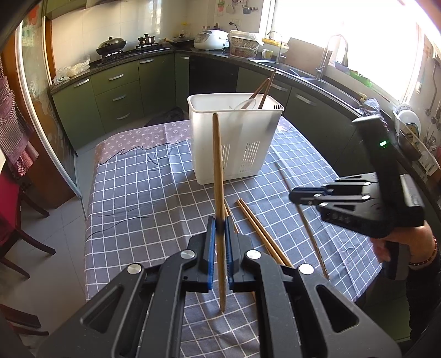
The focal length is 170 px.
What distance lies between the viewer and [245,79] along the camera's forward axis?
964mm

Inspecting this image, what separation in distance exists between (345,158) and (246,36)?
1.018 metres

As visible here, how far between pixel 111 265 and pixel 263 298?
26.2 cm

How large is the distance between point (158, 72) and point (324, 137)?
160.3 cm

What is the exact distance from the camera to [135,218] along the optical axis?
10.56 inches

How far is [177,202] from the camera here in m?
0.298

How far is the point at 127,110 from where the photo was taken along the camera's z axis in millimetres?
1460

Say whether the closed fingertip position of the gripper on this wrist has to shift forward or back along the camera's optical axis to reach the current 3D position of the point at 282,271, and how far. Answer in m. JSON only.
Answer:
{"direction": "back", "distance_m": 0.057}

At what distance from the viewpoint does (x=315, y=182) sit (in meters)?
0.359

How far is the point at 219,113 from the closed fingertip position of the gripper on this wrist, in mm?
147

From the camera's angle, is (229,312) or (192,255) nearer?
(192,255)

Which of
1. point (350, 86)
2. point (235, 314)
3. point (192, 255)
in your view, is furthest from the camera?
point (350, 86)

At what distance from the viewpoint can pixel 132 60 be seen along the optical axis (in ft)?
3.651

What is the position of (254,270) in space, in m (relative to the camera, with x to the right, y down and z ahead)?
(0.017, 0.043, 0.072)

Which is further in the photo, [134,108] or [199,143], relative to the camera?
[134,108]

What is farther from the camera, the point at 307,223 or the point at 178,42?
the point at 178,42

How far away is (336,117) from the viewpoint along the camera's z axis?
646mm

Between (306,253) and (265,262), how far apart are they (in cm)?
23.7

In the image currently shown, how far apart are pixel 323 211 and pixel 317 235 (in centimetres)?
16.6

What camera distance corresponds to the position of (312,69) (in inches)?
37.71

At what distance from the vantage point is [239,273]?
7.2 centimetres

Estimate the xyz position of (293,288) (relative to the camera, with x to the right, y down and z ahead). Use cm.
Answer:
(3.6, 5.3, 6.4)

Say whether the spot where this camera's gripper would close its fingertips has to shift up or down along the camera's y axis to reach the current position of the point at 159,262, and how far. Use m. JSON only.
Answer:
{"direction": "down", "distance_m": 0.091}

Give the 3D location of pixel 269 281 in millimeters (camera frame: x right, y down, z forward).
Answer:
(21, 43, 61)

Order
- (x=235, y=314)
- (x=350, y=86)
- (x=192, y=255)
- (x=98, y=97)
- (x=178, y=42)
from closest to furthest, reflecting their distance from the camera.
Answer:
(x=192, y=255)
(x=235, y=314)
(x=350, y=86)
(x=98, y=97)
(x=178, y=42)

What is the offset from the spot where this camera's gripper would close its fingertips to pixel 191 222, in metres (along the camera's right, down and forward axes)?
(-0.045, 0.036, 0.145)

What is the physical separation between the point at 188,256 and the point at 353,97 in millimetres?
1386
